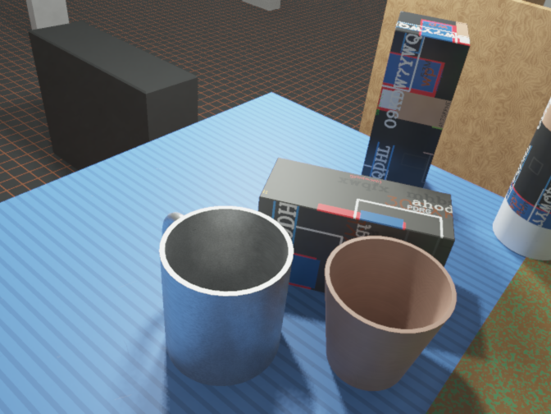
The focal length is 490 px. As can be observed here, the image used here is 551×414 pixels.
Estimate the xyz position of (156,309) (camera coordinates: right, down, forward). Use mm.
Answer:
(-97, 83, 406)

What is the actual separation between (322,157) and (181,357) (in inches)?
13.50

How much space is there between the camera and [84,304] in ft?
1.324

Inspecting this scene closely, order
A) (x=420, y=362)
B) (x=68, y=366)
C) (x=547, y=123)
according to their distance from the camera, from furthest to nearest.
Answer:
(x=547, y=123) > (x=420, y=362) > (x=68, y=366)

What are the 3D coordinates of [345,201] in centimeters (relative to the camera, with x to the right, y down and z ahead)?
(5.7, -0.4, 39.5)

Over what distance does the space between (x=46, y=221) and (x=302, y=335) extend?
0.268 m

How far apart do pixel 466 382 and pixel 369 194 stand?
165 mm

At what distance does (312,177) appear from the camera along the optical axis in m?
0.418

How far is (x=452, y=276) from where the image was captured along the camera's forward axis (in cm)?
46.6

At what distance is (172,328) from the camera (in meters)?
0.339

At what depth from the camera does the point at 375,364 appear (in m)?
0.330

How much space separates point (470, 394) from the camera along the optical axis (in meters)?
0.362

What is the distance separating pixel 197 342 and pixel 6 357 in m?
0.143

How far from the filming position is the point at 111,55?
136.4 cm

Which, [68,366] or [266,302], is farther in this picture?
[68,366]

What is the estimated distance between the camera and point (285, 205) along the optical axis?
15.30 inches

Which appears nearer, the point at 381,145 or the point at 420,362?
the point at 420,362
